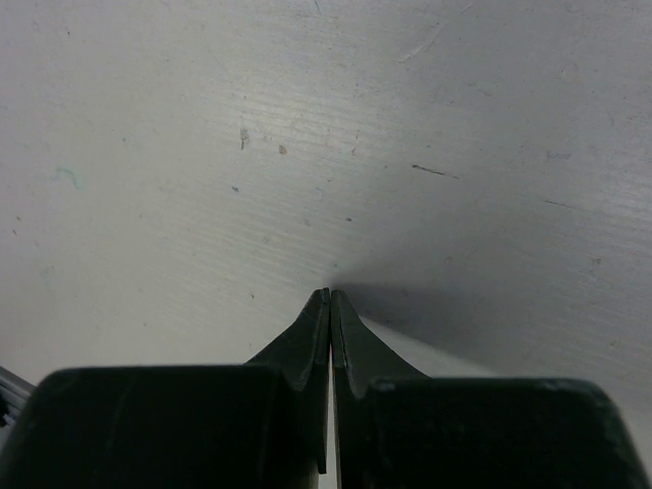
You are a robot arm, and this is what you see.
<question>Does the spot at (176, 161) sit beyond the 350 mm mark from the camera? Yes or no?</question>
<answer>No</answer>
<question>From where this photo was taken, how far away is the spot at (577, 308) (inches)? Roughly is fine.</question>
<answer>~5 in</answer>
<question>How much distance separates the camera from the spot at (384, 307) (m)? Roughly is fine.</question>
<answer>~0.15 m</answer>
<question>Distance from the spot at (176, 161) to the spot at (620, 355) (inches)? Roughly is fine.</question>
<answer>~7 in</answer>
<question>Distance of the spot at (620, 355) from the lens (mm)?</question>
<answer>~119 mm</answer>
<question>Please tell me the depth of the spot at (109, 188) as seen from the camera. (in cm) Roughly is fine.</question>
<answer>~18 cm</answer>
